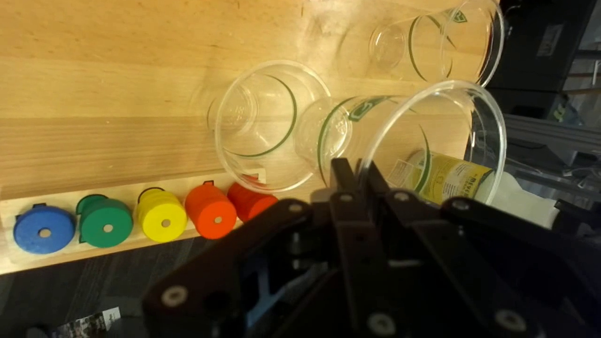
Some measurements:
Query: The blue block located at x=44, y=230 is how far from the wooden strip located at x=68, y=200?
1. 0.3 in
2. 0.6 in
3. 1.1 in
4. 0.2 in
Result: 3. 1.1 in
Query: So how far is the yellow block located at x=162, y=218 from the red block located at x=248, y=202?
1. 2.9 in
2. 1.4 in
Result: 1. 2.9 in
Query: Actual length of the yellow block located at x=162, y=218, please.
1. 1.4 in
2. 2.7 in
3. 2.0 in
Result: 3. 2.0 in
